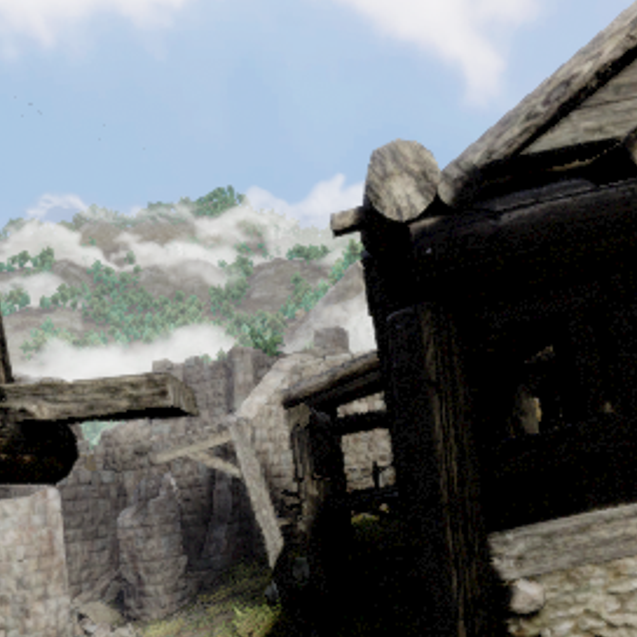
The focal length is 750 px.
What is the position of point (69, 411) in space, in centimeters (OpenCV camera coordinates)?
(-90, 36, 278)

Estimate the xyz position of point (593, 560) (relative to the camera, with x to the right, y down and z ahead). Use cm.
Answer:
(224, 197, 570)

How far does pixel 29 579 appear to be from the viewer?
16943 mm

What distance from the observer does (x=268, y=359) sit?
124 feet

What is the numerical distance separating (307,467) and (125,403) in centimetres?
1310

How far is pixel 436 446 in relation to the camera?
394 cm

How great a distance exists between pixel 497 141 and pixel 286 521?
11.2 m

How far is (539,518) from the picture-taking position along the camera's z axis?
589 centimetres

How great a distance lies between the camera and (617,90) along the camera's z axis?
22.1 feet

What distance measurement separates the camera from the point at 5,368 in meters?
2.98

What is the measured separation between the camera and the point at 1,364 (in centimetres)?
296

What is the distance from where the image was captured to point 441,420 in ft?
13.0

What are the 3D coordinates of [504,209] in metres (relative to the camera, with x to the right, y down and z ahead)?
(1.04, -0.57, 4.24)

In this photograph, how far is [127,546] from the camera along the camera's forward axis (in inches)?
842

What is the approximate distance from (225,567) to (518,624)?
66.0 feet
